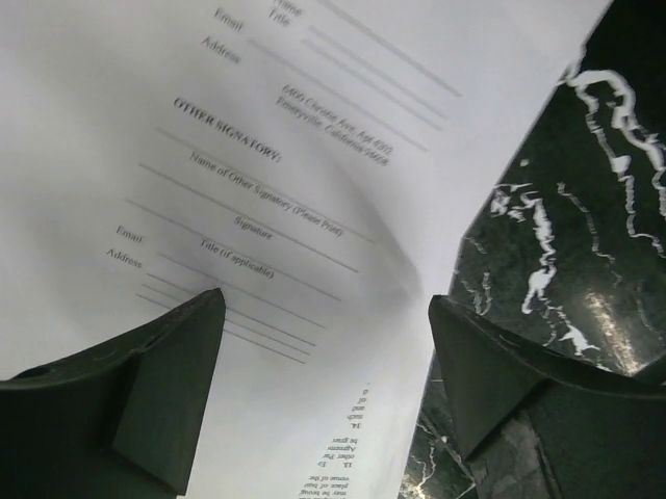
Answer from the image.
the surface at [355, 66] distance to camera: 13.7 cm
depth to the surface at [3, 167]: 12.9 cm
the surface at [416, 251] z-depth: 16.0 cm
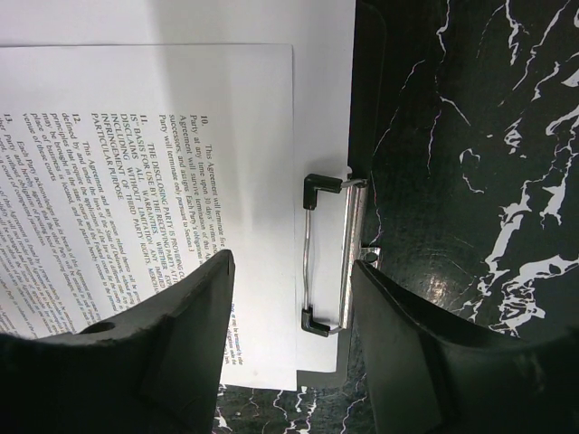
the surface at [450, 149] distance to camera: 14.3 cm
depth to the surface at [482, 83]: 12.8 cm
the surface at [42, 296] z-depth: 20.8 cm
